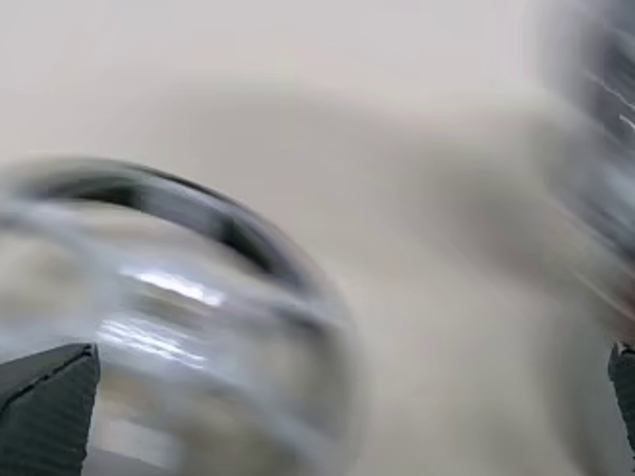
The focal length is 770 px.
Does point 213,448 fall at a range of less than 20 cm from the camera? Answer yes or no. yes
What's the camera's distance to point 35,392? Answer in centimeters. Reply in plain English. The camera is 7.8 cm from point 35,392.
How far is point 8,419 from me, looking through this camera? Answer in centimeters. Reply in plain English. Somewhere near 7.0 cm.
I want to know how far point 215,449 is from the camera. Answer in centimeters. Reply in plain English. I'd say 13.7 cm.
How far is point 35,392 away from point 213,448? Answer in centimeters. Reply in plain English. Close to 6.4 cm.
